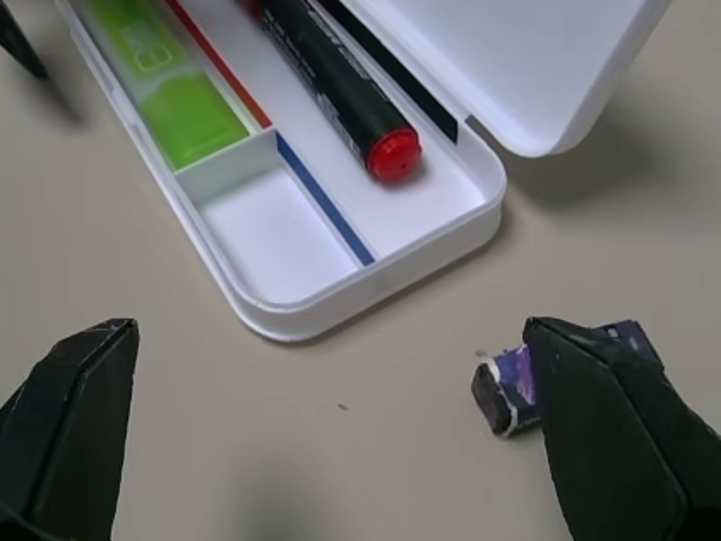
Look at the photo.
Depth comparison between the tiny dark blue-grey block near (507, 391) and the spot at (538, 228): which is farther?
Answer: the spot at (538, 228)
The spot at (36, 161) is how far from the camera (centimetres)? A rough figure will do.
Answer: about 21 centimetres
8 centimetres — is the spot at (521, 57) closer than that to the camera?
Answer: no
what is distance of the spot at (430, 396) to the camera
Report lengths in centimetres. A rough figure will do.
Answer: about 17 centimetres
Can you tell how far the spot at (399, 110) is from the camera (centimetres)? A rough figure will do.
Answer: about 21 centimetres
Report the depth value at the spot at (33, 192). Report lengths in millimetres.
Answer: about 208 millimetres
